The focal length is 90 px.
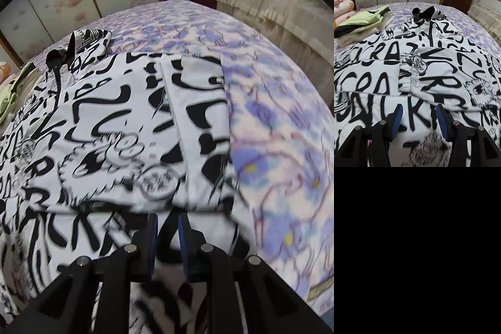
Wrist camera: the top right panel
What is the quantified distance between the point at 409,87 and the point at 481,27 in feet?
2.794

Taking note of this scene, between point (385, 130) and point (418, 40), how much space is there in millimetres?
294

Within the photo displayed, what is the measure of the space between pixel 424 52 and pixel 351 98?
23.4 centimetres

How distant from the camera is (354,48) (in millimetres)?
241

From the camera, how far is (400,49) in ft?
0.834

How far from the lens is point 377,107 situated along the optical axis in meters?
0.162

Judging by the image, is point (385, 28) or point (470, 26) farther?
point (470, 26)

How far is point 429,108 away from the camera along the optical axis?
17.5 centimetres

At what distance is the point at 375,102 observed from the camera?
167 mm

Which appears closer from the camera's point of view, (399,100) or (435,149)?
(435,149)

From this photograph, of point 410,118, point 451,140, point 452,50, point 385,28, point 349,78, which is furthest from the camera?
point 385,28

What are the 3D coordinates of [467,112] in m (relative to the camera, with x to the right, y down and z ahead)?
(0.117, 0.069, 0.171)

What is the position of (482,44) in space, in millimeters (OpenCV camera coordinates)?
(345, -210, 330)

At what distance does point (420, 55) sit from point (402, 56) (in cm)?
5.2

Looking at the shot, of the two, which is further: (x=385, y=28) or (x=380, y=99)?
(x=385, y=28)

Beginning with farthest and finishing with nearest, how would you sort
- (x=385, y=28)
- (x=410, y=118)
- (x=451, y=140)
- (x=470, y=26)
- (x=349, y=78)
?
(x=470, y=26) > (x=385, y=28) > (x=349, y=78) > (x=410, y=118) > (x=451, y=140)

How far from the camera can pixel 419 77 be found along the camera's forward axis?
0.696 ft

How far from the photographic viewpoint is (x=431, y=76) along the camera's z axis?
0.213 metres

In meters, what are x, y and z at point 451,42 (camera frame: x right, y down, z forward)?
(0.133, -0.161, 0.296)

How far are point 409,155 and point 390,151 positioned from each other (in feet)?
0.115

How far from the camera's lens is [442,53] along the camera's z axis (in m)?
0.252

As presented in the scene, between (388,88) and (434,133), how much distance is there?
0.136m

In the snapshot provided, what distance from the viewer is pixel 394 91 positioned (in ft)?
0.626
